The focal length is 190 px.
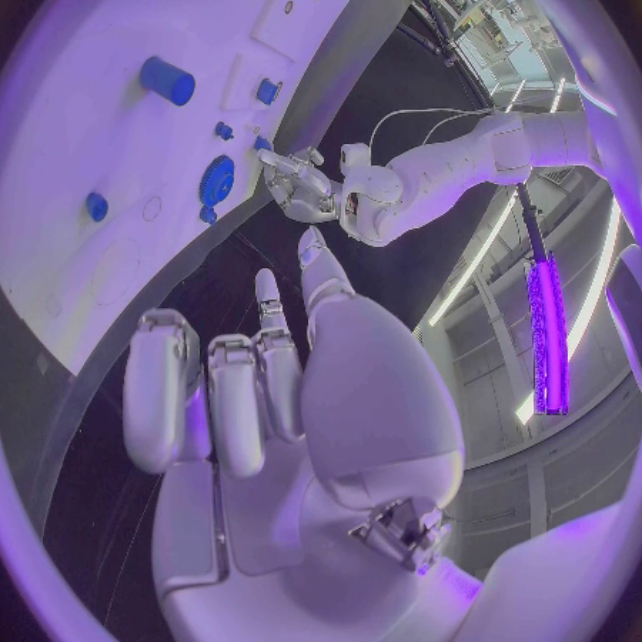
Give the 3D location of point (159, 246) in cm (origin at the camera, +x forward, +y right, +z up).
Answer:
(17.4, -19.3, 7.1)

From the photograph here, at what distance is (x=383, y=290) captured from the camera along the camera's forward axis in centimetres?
117.2

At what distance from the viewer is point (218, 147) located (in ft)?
0.574

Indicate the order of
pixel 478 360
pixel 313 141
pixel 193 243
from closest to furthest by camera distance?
1. pixel 193 243
2. pixel 313 141
3. pixel 478 360

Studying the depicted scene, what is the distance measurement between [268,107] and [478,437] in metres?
3.263

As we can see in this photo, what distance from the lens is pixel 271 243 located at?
968mm

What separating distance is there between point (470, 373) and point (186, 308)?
3.197 m

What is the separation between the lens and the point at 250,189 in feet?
1.116

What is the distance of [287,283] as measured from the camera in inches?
40.53

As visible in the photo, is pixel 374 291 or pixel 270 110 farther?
pixel 374 291

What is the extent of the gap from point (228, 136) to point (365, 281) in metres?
1.056

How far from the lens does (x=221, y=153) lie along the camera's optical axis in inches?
7.38

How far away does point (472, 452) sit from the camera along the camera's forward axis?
1.968 metres

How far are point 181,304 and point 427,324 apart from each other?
242.9 centimetres

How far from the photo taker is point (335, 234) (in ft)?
3.347

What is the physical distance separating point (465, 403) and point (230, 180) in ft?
10.543

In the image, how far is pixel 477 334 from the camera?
7.307 feet

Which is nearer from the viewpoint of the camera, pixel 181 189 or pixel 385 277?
pixel 181 189

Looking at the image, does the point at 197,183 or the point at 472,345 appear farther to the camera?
the point at 472,345

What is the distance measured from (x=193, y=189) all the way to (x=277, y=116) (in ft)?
0.571

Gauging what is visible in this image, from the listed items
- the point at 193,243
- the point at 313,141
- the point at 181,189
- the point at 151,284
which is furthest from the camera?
the point at 313,141

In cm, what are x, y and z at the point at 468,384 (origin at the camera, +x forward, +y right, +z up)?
(225.9, 213.7, -74.5)

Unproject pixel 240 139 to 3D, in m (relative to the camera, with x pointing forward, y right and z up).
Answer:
(0.202, -0.109, 0.197)
